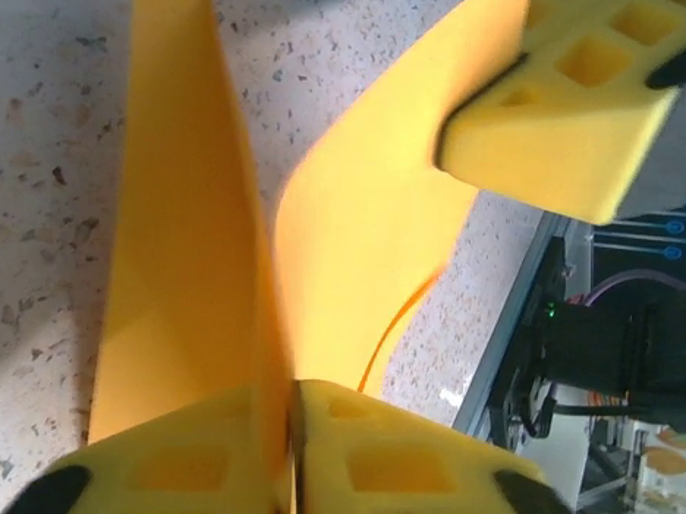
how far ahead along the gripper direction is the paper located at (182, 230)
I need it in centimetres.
I'd say 4.1 centimetres.
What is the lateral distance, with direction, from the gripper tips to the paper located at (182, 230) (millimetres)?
Around 24 millimetres to the left.
